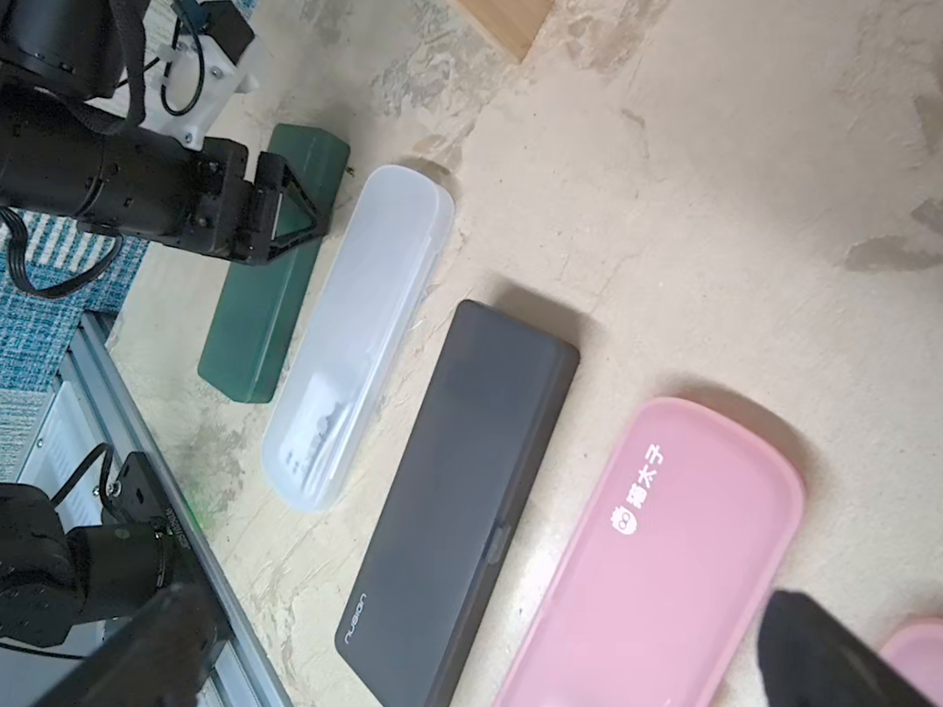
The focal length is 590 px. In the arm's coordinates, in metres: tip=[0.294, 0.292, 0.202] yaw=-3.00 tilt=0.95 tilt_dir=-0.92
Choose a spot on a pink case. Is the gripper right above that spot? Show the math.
Pink case: at (657, 596)
Where the gripper would land: (729, 562)
Offset right in the image ≈ -0.030 m
Offset up in the image ≈ -0.013 m
Image right, in the arm's axes = (cos(yaw), sin(yaw)) = (cos(-3.00), sin(-3.00)) = (-0.990, -0.141)
Image up, in the arm's axes = (-sin(yaw), cos(yaw)) = (0.141, -0.990)
Move = offset right × image right + offset up × image up = -0.030 × (-0.990, -0.141) + (-0.013) × (0.141, -0.990) = (0.028, 0.017) m
Goal = tip + move = (0.294, 0.292) + (0.028, 0.017) = (0.322, 0.309) m
Distance to move = √(0.028² + 0.017²) = 0.033 m
Lined up (within 0.02 m)? 0.033 ≥ 0.02, so no
